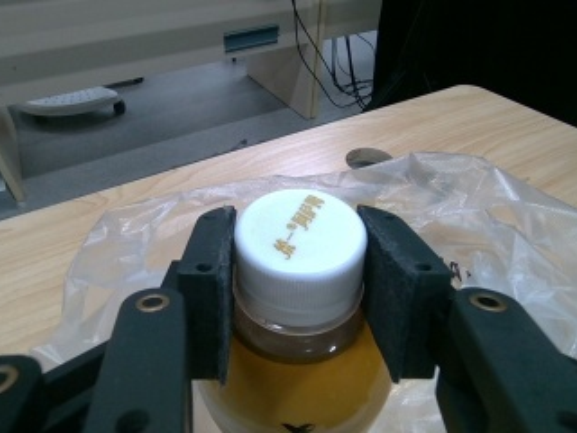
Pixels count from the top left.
the white cap located at (300,230) physical width: 2.7 cm
direct distance the white cap located at (300,230)–the golden liquid located at (325,396): 3.6 cm
